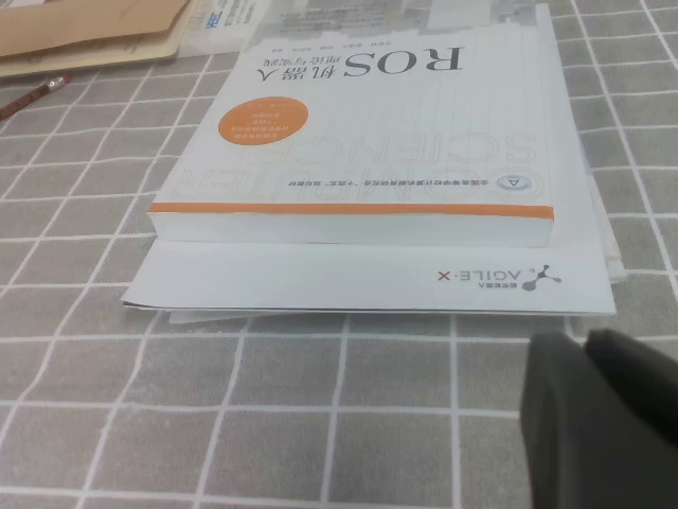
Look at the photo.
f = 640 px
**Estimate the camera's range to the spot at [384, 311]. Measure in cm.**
25.9

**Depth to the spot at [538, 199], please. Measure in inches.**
10.4

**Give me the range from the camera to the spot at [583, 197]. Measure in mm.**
285

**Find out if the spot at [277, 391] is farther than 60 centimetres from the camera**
No.

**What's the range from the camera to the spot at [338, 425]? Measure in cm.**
24.1

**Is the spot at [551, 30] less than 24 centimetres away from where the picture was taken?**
No.

